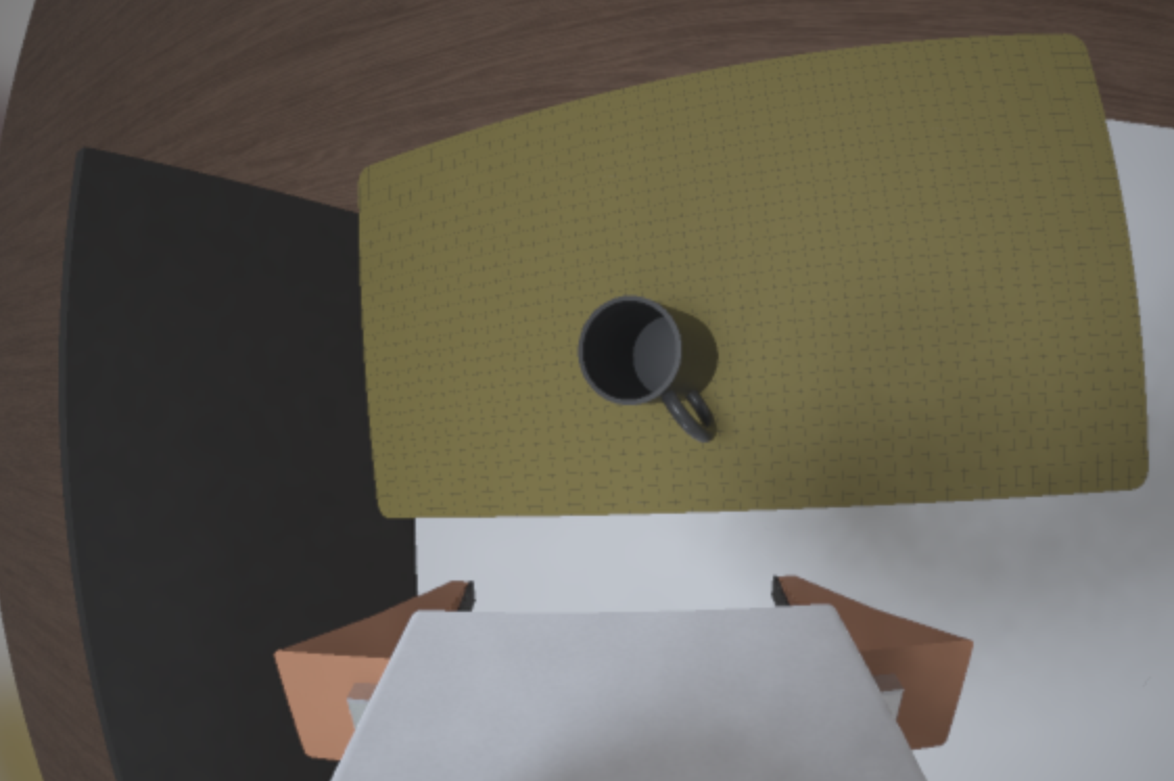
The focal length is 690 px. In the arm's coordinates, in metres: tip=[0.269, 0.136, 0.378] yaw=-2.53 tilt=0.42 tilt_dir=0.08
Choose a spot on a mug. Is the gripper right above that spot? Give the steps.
Mug: pixel (644, 358)
Spot straight below the gripper: (792, 457)
Error right in the picture ≈ -0.108 m
Error up in the picture ≈ 0.071 m
Picture right, in the arm's axes = (cos(yaw), sin(yaw)) = (cos(-2.53), sin(-2.53)) = (-0.819, -0.574)
Picture up, in the arm's axes = (-sin(yaw), cos(yaw)) = (0.574, -0.819)
Move = error right × picture right + error up × picture up = -0.108 × (-0.819, -0.574) + 0.071 × (0.574, -0.819) = (0.129, 0.004) m
Target = tip + move = (0.269, 0.136) + (0.129, 0.004) = (0.398, 0.140) m
Distance to move = √(0.129² + 0.004²) = 0.129 m
Lined up (within 0.02 m)? 0.129 ≥ 0.02, so no
